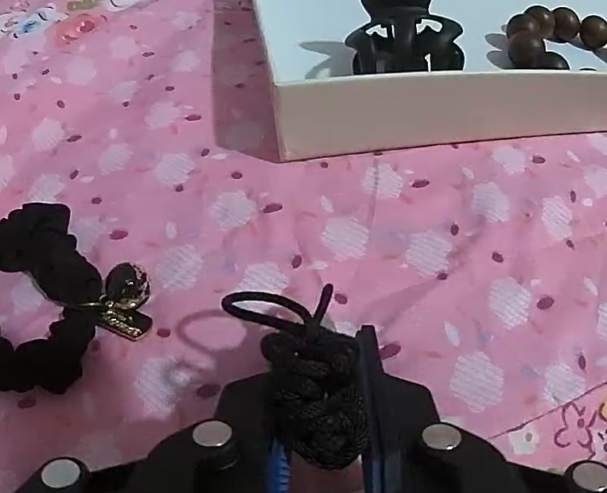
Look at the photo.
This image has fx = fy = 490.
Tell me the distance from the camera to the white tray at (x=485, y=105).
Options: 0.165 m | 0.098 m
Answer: 0.165 m
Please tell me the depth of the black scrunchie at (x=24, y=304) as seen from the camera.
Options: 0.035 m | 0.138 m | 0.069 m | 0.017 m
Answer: 0.138 m
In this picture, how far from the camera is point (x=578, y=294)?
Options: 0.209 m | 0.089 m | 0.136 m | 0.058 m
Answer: 0.136 m
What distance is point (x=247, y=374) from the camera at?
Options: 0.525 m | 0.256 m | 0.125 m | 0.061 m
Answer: 0.125 m
